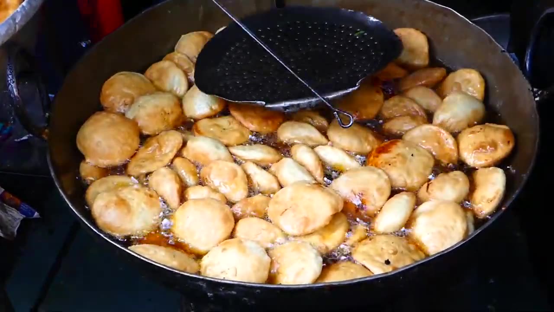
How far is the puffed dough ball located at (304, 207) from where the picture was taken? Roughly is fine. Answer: Approx. 85 centimetres
